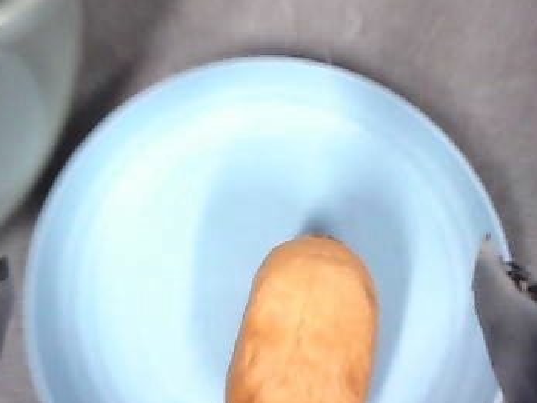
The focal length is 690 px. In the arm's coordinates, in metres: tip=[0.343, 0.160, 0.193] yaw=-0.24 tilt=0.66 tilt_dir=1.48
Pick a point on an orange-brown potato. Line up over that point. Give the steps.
Orange-brown potato: pixel (302, 359)
Spot straight below the gripper: (283, 304)
Gap right in the picture: about 0.006 m
Gap up in the picture: about -0.018 m
Picture right, in the arm's axes = (cos(yaw), sin(yaw)) = (cos(-0.24), sin(-0.24)) = (0.971, -0.238)
Picture up, in the arm's axes = (-sin(yaw), cos(yaw)) = (0.238, 0.971)
Move = gap right * picture right + gap up * picture up = 0.006 * (0.971, -0.238) + (-0.018) * (0.238, 0.971) = (0.002, -0.019) m
Target = tip + move = (0.343, 0.160) + (0.002, -0.019) = (0.345, 0.141) m
Length of the move = sqrt(0.002^2 + (-0.019)^2) = 0.019 m
Already lined up (within 0.02 m)? 0.019 < 0.02, so yes
